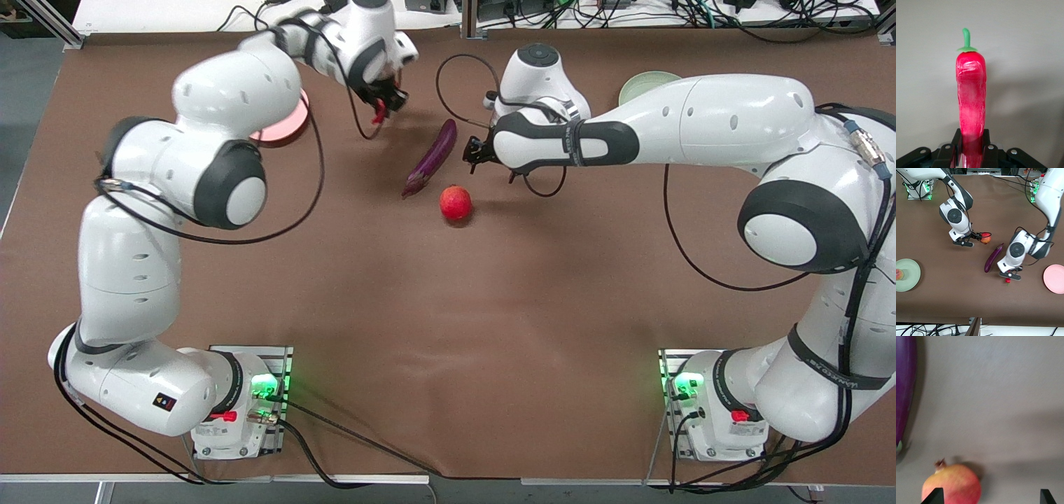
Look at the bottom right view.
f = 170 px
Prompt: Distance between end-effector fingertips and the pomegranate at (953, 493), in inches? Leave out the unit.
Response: 2.5

